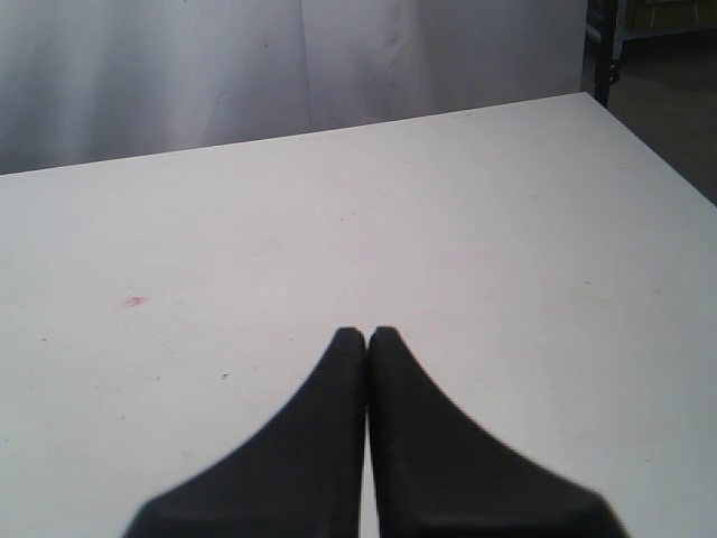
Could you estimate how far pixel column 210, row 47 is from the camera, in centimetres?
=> about 77.3 centimetres
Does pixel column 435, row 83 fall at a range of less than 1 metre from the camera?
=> yes
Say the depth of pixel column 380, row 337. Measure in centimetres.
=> about 11.1 centimetres
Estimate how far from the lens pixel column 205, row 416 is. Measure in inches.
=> about 13.5 inches
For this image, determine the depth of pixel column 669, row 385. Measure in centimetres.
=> about 32.1 centimetres
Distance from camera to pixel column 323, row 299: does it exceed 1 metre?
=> no
